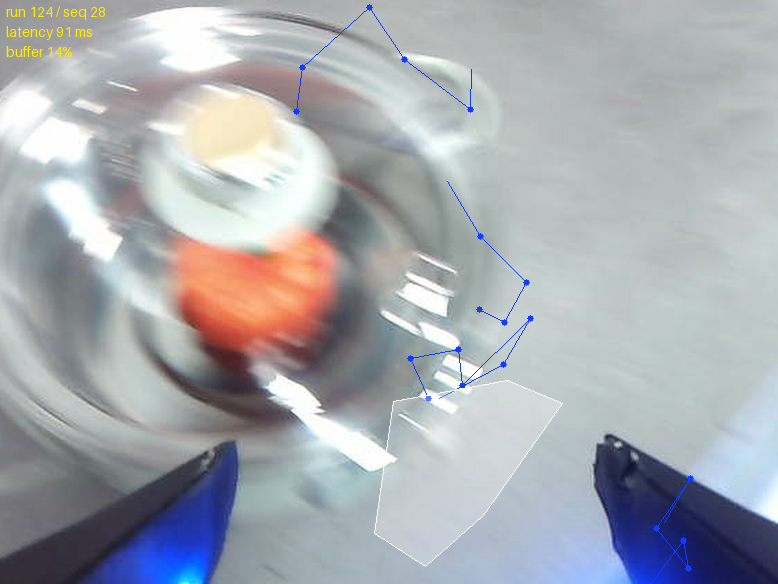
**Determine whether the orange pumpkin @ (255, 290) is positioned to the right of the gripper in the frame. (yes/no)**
No

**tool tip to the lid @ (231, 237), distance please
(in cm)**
Roughly 16.2 centimeters

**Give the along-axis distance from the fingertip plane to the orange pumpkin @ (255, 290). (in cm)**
Roughly 18.7 centimeters

